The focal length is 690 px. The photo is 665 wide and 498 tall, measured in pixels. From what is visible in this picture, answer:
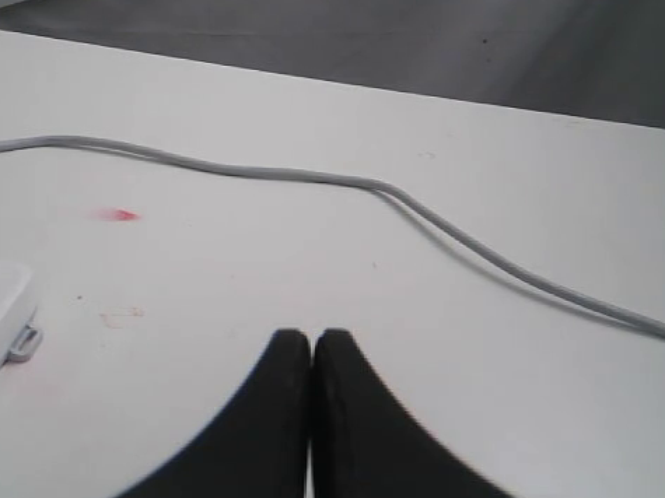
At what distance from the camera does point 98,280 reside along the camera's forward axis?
41.2cm

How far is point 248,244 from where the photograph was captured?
457 millimetres

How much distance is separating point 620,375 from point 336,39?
955 millimetres

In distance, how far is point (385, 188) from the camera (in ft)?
1.731

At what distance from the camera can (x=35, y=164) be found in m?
0.513

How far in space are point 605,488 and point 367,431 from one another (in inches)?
11.55

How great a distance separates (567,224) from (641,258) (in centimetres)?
5.5

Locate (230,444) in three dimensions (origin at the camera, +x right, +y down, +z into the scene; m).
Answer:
(-0.012, 0.022, 0.079)

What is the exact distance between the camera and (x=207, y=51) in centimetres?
126.3

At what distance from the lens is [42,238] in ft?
1.441

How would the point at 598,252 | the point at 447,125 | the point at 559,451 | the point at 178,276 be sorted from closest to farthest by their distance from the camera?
the point at 559,451 < the point at 178,276 < the point at 598,252 < the point at 447,125

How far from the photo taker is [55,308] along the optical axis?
0.388m

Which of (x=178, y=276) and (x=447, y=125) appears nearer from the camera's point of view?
(x=178, y=276)

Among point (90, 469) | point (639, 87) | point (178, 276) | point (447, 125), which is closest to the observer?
point (90, 469)

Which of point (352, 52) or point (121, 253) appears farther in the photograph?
point (352, 52)

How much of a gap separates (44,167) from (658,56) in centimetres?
105.0

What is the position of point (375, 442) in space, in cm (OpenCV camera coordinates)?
(0.5, 2.2, 8.1)

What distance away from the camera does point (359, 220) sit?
0.495 m

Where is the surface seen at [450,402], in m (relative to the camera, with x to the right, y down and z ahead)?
(0.061, 0.080, 0.366)

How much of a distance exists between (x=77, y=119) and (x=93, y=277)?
0.726ft

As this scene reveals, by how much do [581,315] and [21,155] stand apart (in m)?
0.416

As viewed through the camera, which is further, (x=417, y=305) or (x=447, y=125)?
(x=447, y=125)

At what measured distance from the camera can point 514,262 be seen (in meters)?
0.474
